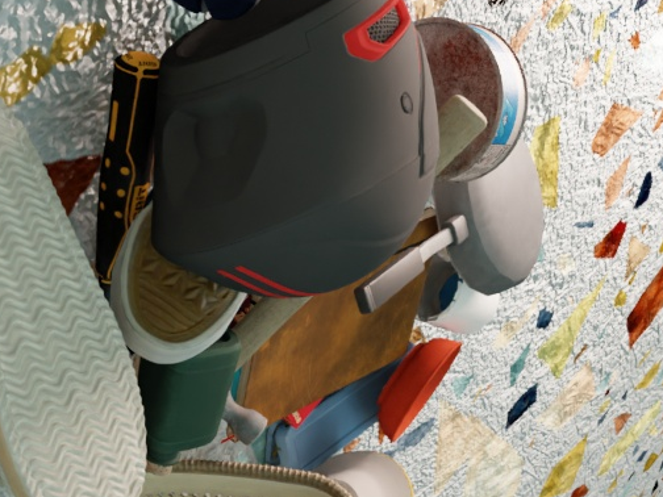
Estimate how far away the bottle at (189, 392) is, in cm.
90.1
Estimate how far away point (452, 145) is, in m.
0.871
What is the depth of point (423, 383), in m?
1.178
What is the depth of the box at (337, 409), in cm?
121.4
